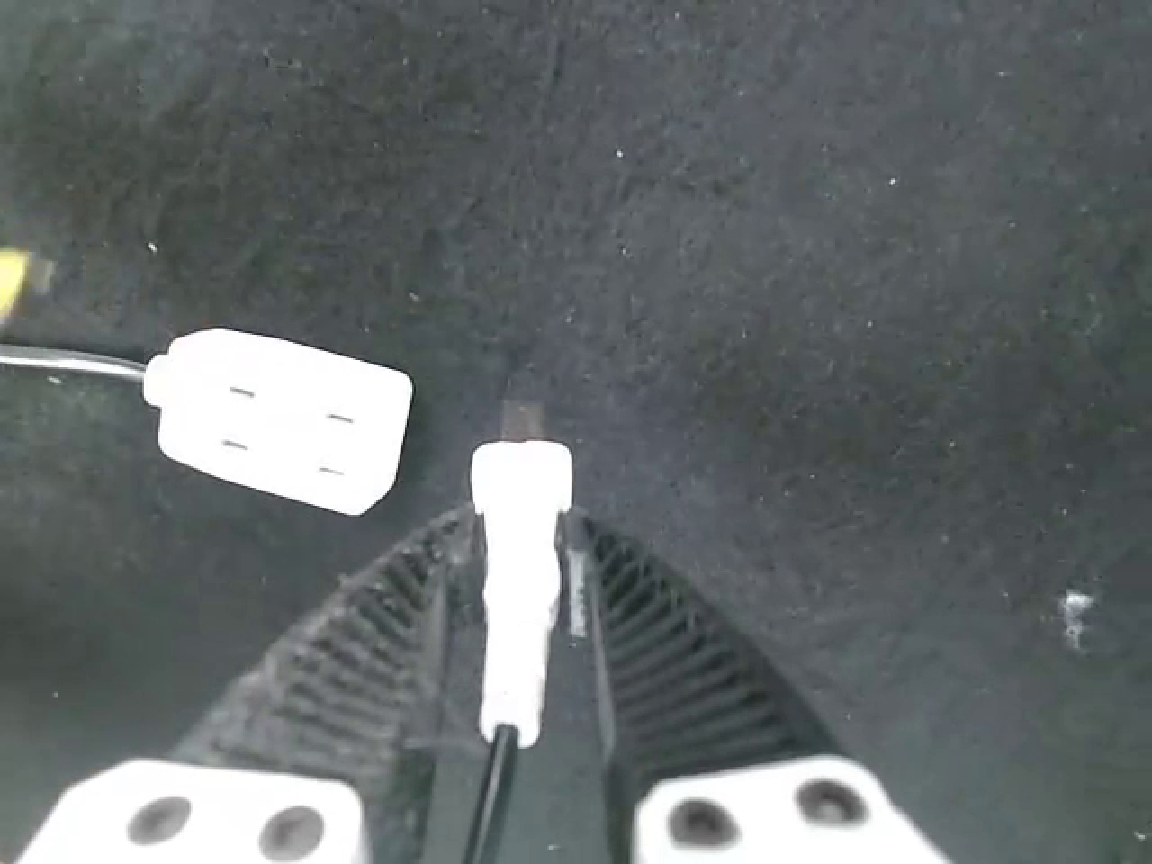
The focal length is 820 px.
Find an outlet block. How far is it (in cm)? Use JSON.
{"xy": [279, 420], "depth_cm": 18.3}
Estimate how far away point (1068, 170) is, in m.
0.171
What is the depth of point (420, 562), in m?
0.112
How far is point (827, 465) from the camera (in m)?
0.190
